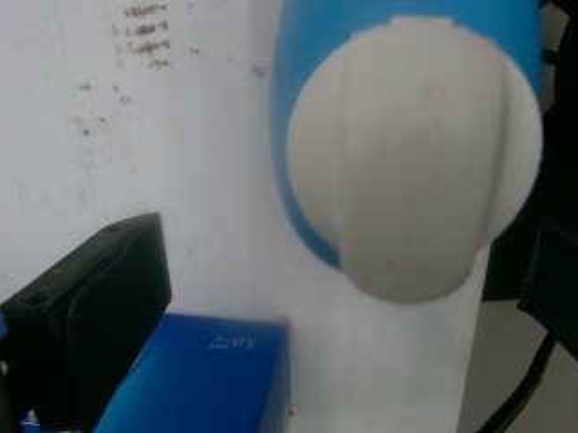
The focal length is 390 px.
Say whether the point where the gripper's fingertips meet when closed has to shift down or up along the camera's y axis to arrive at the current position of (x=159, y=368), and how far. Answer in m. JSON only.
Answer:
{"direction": "down", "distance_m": 0.096}

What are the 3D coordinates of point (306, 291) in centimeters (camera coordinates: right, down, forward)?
(1.4, 5.8, 30.4)

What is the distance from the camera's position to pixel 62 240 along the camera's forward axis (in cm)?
32.6

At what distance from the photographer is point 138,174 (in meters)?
0.296

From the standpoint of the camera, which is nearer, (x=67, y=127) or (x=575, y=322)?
(x=575, y=322)

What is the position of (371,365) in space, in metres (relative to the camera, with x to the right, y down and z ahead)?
(0.067, 0.122, 0.317)

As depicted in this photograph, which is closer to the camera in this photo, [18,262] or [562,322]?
[562,322]

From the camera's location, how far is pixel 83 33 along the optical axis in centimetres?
26.9

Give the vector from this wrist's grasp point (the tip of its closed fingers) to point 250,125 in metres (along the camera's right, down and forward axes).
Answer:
(-0.041, -0.070, 0.157)

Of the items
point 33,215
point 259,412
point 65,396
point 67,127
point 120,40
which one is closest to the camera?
point 65,396

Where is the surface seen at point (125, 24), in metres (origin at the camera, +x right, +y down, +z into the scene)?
(-0.108, -0.127, 0.263)

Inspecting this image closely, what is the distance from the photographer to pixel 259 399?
0.790ft

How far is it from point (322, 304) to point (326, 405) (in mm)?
100

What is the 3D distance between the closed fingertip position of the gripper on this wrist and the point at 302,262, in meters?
0.186

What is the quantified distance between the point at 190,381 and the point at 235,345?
0.043m

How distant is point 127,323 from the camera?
8.2 centimetres

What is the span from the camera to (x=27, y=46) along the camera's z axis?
279 mm

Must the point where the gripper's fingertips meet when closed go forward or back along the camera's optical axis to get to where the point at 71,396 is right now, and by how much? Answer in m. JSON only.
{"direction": "back", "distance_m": 0.046}

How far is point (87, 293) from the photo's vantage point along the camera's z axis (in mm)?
70

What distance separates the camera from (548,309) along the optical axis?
0.276ft

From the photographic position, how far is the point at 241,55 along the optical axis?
25.7 cm

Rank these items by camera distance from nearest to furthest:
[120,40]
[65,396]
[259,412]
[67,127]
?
[65,396] → [259,412] → [120,40] → [67,127]

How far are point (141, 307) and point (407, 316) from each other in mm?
249

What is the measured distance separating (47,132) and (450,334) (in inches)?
13.39

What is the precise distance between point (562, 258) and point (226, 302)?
26.9 centimetres

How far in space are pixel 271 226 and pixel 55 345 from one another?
0.752 ft

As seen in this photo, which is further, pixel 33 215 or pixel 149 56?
pixel 33 215
